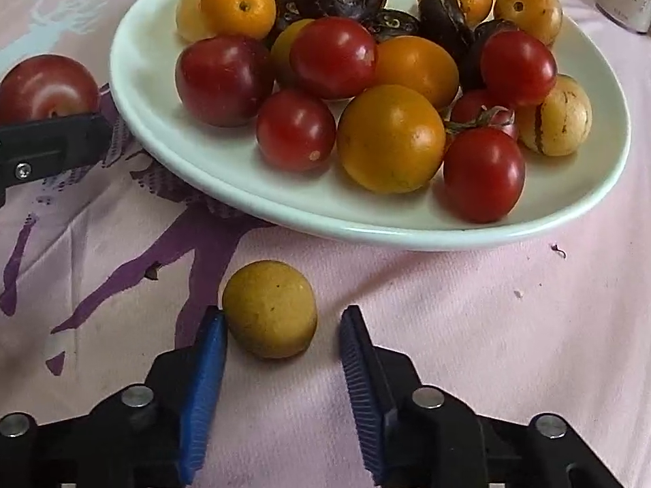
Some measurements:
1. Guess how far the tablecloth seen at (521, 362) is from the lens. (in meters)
0.117 m
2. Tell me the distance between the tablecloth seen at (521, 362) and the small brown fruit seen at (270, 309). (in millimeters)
86 mm
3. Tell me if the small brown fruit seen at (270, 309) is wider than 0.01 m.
yes
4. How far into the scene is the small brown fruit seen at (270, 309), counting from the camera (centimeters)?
11.3 cm
